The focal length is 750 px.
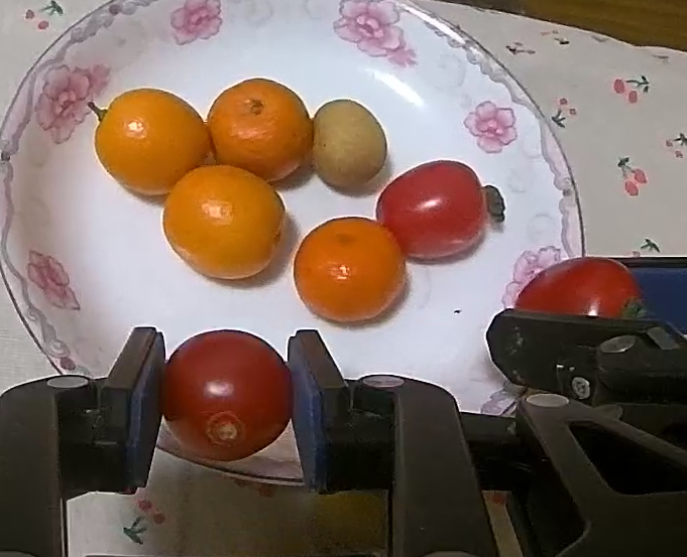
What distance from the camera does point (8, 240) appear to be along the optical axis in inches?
7.60

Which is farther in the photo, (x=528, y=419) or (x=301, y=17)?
(x=301, y=17)

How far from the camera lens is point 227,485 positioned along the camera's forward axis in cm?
21.3

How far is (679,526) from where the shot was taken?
70 mm

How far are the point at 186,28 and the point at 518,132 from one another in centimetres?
12.4

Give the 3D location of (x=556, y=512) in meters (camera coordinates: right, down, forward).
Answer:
(0.025, 0.027, 0.083)

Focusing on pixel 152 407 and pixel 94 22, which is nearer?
pixel 152 407

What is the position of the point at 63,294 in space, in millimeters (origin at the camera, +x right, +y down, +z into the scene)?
(-79, 6, 203)

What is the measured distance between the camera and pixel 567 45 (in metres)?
0.312

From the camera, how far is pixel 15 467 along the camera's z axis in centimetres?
8.1

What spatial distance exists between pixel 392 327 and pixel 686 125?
18.1 cm

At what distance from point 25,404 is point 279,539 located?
128mm

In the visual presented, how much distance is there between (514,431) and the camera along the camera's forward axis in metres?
0.102

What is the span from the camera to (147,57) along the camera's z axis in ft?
0.805

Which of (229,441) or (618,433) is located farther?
(229,441)

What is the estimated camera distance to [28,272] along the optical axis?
7.66 inches

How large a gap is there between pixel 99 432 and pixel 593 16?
2.618 feet
